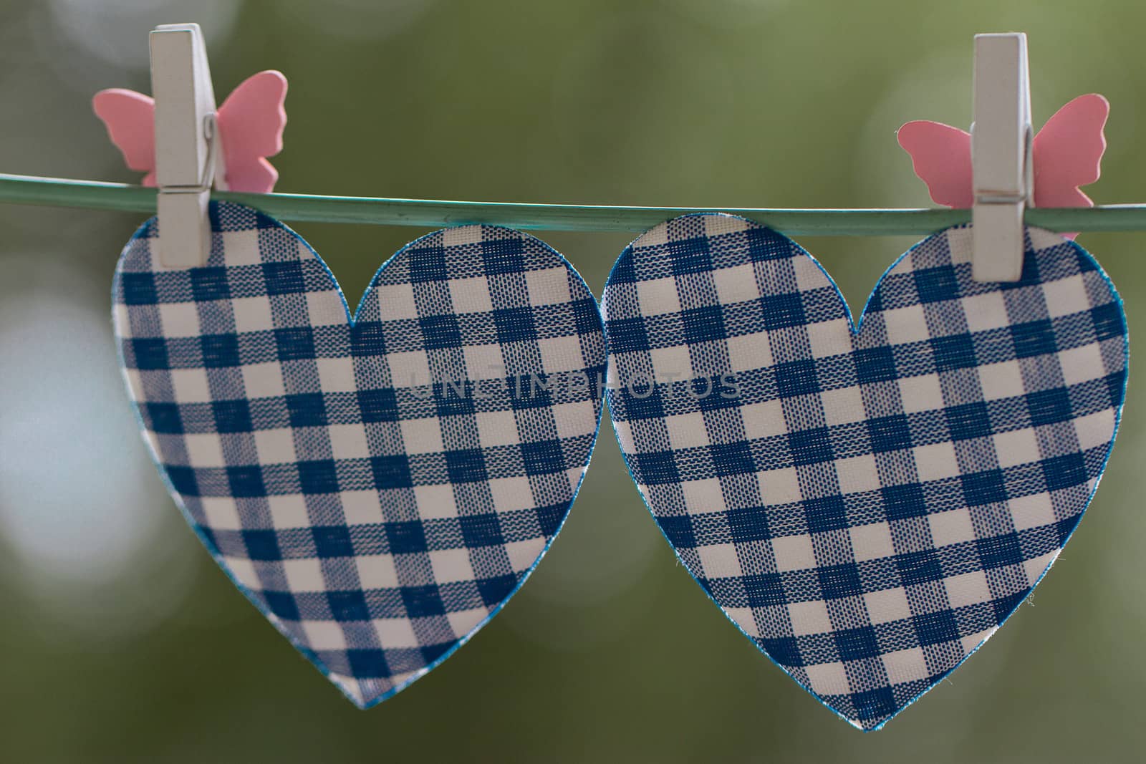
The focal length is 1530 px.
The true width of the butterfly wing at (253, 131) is one centimetre.
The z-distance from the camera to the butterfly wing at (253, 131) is twenty-three centimetres.
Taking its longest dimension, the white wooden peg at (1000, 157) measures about three centimetres.
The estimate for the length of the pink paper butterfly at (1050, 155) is three centimetres.
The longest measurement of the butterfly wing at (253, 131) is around two centimetres.
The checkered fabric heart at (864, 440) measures seven centimetres across.
